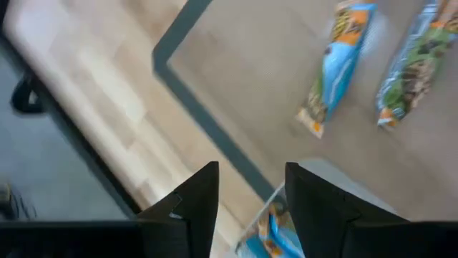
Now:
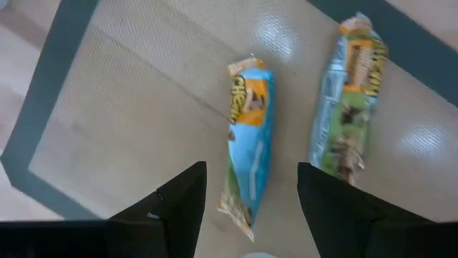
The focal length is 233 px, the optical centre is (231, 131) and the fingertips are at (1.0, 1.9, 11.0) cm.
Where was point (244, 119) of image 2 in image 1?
[342, 39]
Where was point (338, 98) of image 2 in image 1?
[422, 34]
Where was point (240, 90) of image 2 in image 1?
[345, 18]
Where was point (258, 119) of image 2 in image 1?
[352, 41]
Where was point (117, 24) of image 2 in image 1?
out of view
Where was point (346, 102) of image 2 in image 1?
[429, 36]
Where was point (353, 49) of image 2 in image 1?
out of view
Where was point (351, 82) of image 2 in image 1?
[437, 20]
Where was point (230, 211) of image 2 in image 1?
[308, 113]
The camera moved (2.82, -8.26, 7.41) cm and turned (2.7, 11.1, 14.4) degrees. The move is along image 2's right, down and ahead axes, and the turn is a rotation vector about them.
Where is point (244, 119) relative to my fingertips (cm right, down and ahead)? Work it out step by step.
In image 1: (342, 39)
Lens distortion: small
Without the rotation = (342, 39) rotated by (-2.7, -11.1, -14.4) degrees = (267, 39)
Parallax in y = 39 - 119 = -80 px
Pixels from centre = 39 - 131 = -92 px
Depth = (focal length × move down - pixels from centre × move ahead) / parallax = (233 × (-8.26) - (-92) × 7.41) / (-80) = (-1924.58 - (-681.72)) / (-80) = -1242.86 / (-80) = 15.5 cm
Right of the camera = (x - centre x) × depth / focal length = (244 - 231) × 15.5 / 233 = 0.9 cm
Down from the camera = (y - centre y) × depth / focal length = (119 - 131) × 15.5 / 233 = -0.8 cm
Offset = (right, down, depth) - fingertips = (0.9, -0.8, 15.5) - (1.0, 1.9, 11.0) = (-0.1, -2.7, 4.5) cm
Between the fingers? no
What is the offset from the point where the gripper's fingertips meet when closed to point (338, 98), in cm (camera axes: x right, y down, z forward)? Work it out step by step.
In image 1: (422, 34)
Lens distortion: small
Without the rotation = (422, 34) rotated by (-2.7, -11.1, -14.4) degrees = (330, 23)
Parallax in y = 23 - 98 = -75 px
Pixels from centre = 23 - 131 = -108 px
Depth = (focal length × move down - pixels from centre × move ahead) / parallax = (233 × (-8.26) - (-108) × 7.41) / (-75) = (-1924.58 - (-800.28)) / (-75) = -1124.3 / (-75) = 15.0 cm
Right of the camera = (x - centre x) × depth / focal length = (338 - 231) × 15.0 / 233 = 6.9 cm
Down from the camera = (y - centre y) × depth / focal length = (98 - 131) × 15.0 / 233 = -2.1 cm
Offset = (right, down, depth) - fingertips = (6.9, -2.1, 15.0) - (1.0, 1.9, 11.0) = (5.9, -4.0, 4.0) cm
Between the fingers? no
